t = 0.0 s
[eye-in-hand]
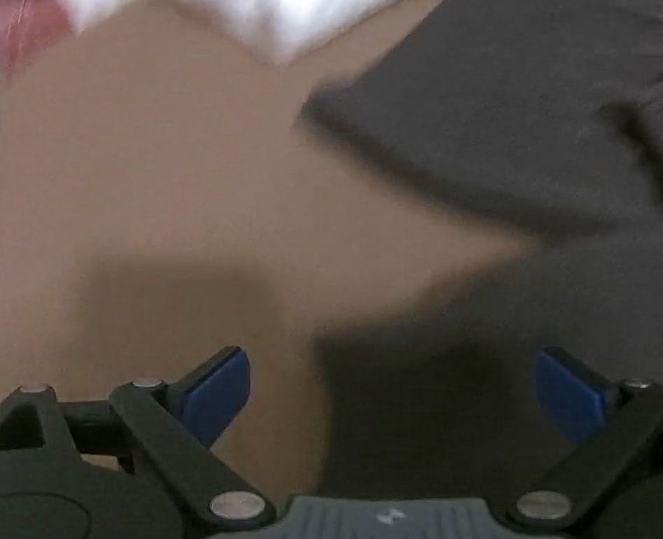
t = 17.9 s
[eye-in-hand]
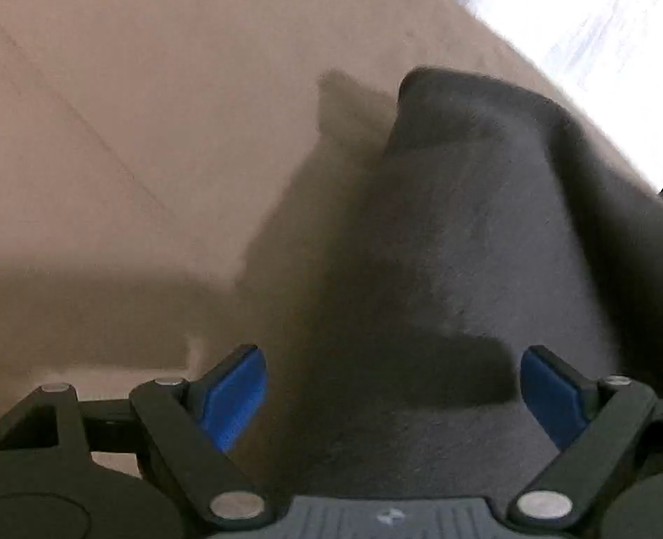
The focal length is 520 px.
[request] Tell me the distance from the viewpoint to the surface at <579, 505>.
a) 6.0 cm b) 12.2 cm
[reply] a)
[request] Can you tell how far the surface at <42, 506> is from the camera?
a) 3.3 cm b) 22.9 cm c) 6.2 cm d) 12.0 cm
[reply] c)
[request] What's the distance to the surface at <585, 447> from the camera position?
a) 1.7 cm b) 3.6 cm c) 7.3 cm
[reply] c)
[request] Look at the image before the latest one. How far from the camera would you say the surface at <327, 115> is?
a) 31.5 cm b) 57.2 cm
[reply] a)
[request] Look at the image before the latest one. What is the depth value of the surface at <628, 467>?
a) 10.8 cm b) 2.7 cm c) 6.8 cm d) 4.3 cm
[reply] c)
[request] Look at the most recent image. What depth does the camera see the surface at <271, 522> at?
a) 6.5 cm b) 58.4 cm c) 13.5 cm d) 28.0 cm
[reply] a)
